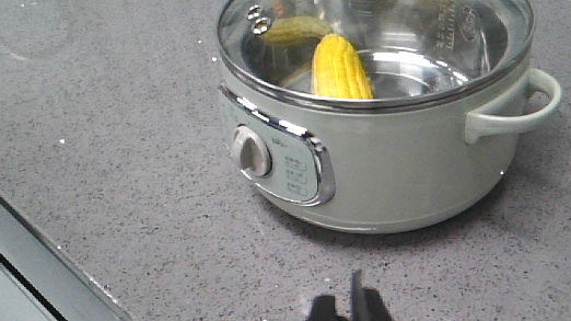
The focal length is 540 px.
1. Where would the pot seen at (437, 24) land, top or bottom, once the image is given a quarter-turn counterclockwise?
Top.
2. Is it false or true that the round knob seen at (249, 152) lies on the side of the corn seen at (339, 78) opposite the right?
True.
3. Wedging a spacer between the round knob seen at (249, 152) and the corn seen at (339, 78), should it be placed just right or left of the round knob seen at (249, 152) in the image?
Right.
